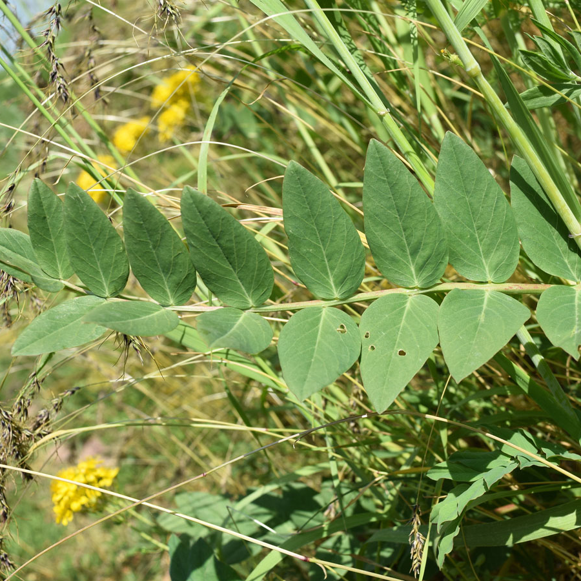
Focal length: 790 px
Verify: the yellow wildflower at [77, 492] has smaller depth from the camera than the point at [579, 261]. Answer in JSON.
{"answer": false}
Roughly how far is the yellow wildflower at [77, 492] from the point at [423, 297] in the actual scene, in cm? Round it. Answer in JSON.
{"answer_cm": 23}
Checking: how far is the point at [423, 297] from my camera right now, in cm? Round it. Answer in JSON.
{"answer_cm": 22}
camera to the point at [367, 482] distance pls
(Unit: cm) Round it. Answer in JSON.
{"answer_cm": 32}
Could you estimate how far the point at [80, 211] is from the camera, in cm? Round it. Answer in JSON.
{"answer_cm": 22}
Give an estimate of the distance between the point at [367, 482] and the point at [80, 211]. (Unit: cm) Round it. Answer in JSON.
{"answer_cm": 17}
